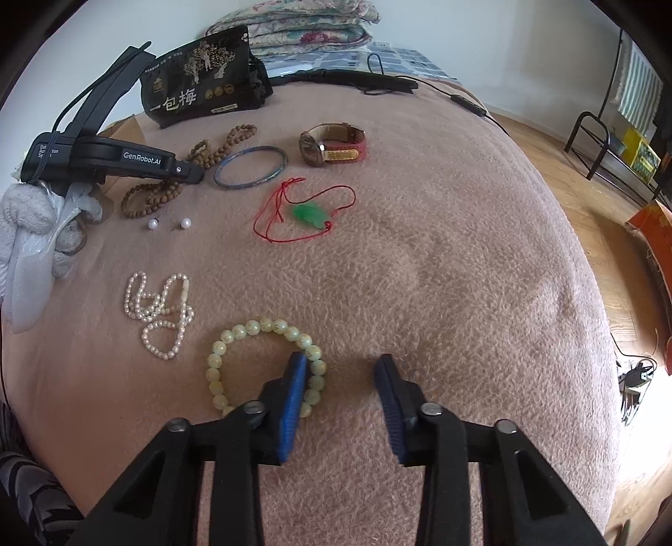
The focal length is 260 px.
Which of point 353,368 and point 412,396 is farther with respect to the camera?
point 353,368

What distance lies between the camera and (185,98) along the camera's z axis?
0.917ft

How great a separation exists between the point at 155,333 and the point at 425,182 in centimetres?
22.4

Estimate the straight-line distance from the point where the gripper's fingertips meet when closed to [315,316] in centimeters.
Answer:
2.7

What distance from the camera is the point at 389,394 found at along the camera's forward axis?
0.089 metres

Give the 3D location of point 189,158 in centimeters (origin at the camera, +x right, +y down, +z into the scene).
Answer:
(-16.3, -14.7, 22.4)

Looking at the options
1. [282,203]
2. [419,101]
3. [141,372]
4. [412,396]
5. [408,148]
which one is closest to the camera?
[412,396]

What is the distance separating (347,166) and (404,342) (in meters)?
0.152

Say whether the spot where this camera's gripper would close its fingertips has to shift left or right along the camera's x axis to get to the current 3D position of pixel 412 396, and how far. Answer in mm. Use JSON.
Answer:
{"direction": "right", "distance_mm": 26}

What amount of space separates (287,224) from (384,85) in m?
0.356

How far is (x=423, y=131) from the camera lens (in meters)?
0.241

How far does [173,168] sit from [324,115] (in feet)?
0.647

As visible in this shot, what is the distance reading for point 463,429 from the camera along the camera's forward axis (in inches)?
2.45

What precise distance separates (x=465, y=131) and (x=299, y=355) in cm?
32.3

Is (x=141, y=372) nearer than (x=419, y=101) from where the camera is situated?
Yes

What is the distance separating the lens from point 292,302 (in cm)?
13.8

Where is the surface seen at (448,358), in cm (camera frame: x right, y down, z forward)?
(5.6, 3.4, 11.9)

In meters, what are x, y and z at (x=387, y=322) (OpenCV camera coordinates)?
(0.025, 0.016, 0.131)

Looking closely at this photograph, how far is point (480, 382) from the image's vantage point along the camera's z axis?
11.2 centimetres

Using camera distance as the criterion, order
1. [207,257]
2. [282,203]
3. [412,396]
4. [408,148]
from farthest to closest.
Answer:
1. [408,148]
2. [282,203]
3. [207,257]
4. [412,396]

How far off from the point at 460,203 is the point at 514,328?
105mm

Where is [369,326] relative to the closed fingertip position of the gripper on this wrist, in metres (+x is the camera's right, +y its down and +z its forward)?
(0.015, -0.019, 0.001)

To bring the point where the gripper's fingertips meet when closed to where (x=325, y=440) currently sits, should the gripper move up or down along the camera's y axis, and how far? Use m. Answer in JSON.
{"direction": "down", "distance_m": 0.031}

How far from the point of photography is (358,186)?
0.185 metres

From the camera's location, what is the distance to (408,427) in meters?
0.068

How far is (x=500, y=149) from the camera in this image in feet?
0.770

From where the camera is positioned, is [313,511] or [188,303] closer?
[313,511]
